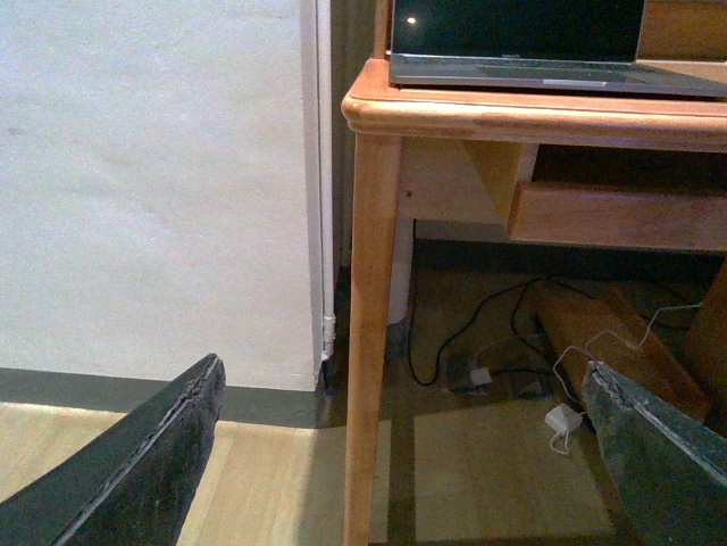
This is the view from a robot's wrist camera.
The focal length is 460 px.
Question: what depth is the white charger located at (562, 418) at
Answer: roughly 974mm

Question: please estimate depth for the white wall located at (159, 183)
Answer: roughly 695mm

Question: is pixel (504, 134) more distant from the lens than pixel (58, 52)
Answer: no

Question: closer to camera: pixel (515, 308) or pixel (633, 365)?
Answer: pixel (633, 365)

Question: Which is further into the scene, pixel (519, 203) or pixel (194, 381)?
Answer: pixel (519, 203)

